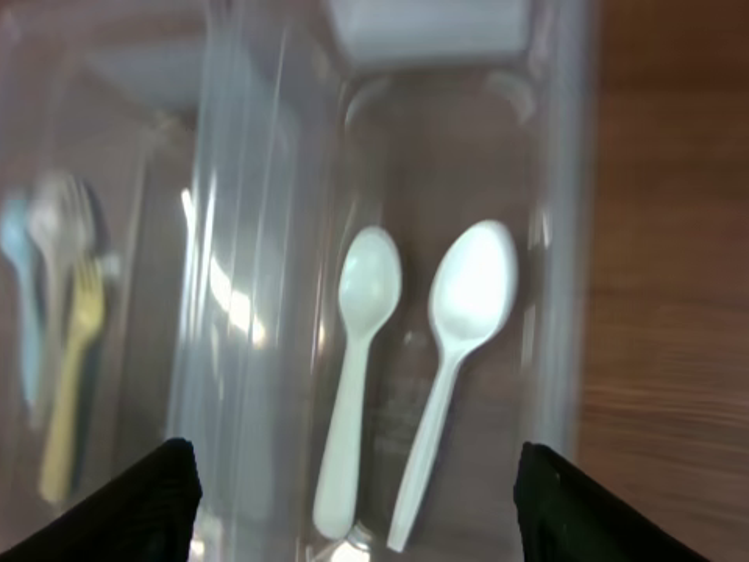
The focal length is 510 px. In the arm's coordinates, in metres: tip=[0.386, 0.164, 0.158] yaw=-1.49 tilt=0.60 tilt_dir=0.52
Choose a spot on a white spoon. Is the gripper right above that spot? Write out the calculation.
White spoon: at (372, 267)
Where the gripper would land: (449, 385)
Offset right in the image ≈ -0.041 m
Offset up in the image ≈ 0.061 m
Image right, in the arm's axes = (cos(yaw), sin(yaw)) = (cos(-1.49), sin(-1.49)) = (0.081, -0.997)
Image up, in the arm's axes = (-sin(yaw), cos(yaw)) = (0.997, 0.081)
Move = offset right * image right + offset up * image up = -0.041 * (0.081, -0.997) + 0.061 * (0.997, 0.081) = (0.057, 0.046) m
New position = tip + move = (0.386, 0.164) + (0.057, 0.046) = (0.443, 0.210) m
Distance to move = sqrt(0.057^2 + 0.046^2) = 0.073 m
Lined up (within 0.02 m)? 0.073 >= 0.02, so no
